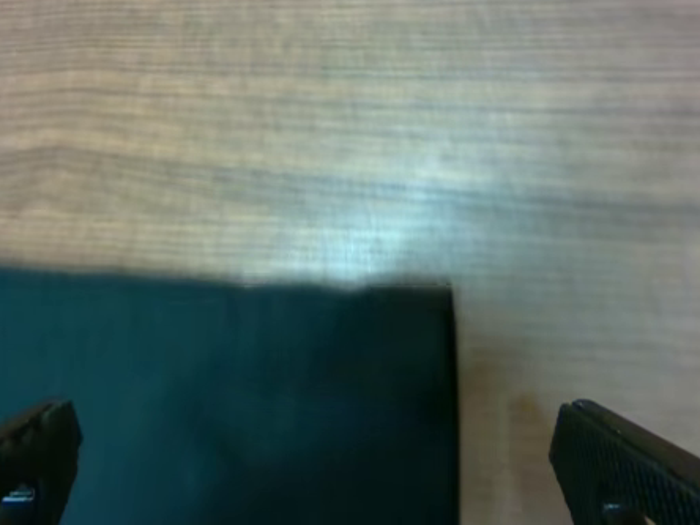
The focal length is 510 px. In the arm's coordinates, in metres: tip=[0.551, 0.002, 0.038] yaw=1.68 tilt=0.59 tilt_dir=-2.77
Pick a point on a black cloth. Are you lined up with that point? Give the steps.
Black cloth: at (262, 396)
Spot straight below the gripper: (342, 393)
Offset right in the picture ~ -0.021 m
Offset up in the picture ~ -0.002 m
Picture right, in the arm's axes = (cos(yaw), sin(yaw)) = (cos(1.68), sin(1.68)) = (-0.109, 0.994)
Picture up, in the arm's axes = (-sin(yaw), cos(yaw)) = (-0.994, -0.109)
Move = offset right * picture right + offset up * picture up = -0.021 * (-0.109, 0.994) + (-0.002) * (-0.994, -0.109) = (0.004, -0.021) m
Goal = tip + move = (0.551, 0.002) + (0.004, -0.021) = (0.555, -0.019) m
Distance to move = sqrt(0.004**2 + (-0.021)**2) = 0.021 m
Lined up (within 0.02 m)? 0.021 >= 0.02, so no
